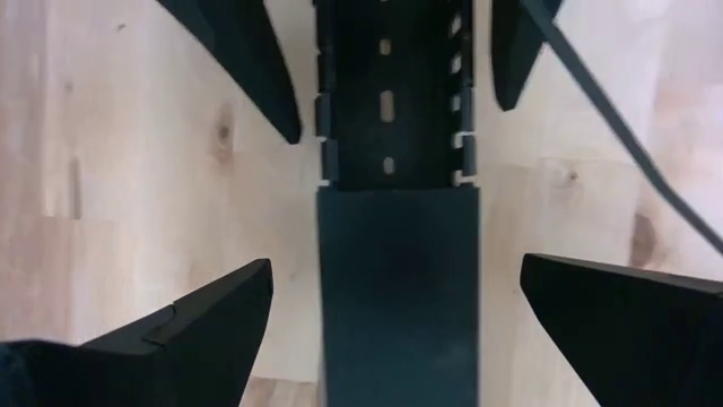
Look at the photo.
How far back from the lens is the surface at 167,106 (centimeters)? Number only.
16.4
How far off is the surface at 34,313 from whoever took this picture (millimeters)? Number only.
174
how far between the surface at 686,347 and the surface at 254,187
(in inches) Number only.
5.9
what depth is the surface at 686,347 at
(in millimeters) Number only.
61
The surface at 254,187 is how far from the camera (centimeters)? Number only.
16.5
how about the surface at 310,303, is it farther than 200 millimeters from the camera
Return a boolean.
false
